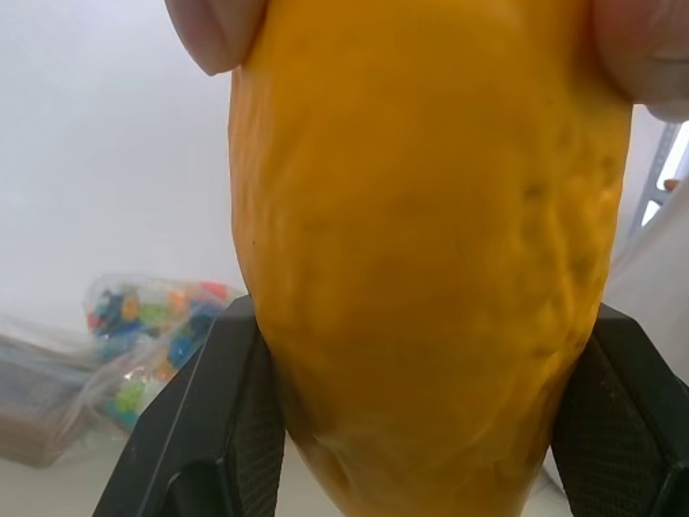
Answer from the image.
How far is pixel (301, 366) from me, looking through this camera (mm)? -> 69mm
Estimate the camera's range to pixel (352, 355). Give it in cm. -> 6.3cm
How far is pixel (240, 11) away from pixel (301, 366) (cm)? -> 4.3cm
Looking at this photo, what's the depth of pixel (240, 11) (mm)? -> 61mm
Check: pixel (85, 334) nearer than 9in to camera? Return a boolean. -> false
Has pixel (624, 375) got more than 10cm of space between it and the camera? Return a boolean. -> false
